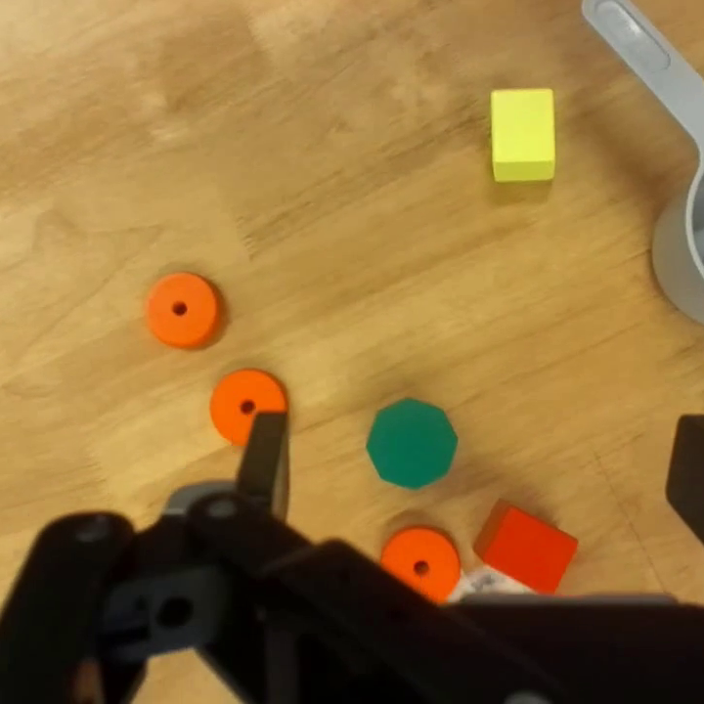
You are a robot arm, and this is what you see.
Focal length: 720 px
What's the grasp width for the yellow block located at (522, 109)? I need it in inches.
1.1 inches
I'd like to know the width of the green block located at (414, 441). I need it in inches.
1.4 inches
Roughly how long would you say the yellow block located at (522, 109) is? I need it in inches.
1.6 inches
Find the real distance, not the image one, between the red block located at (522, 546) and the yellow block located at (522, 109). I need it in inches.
7.6 inches
